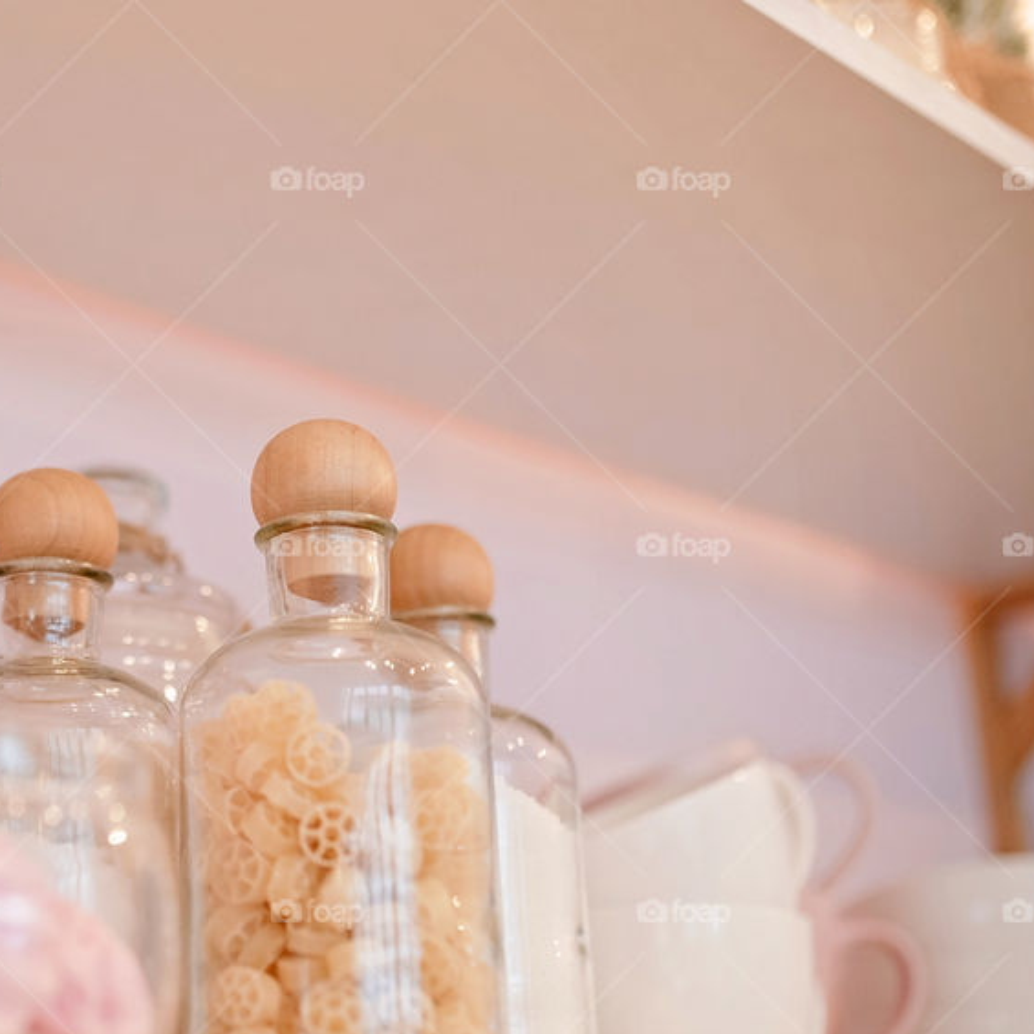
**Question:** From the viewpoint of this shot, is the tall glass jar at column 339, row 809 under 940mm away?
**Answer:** yes

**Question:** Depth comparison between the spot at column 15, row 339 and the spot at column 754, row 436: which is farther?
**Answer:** the spot at column 754, row 436

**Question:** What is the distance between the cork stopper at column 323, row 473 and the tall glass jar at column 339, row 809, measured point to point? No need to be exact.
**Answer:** 109mm

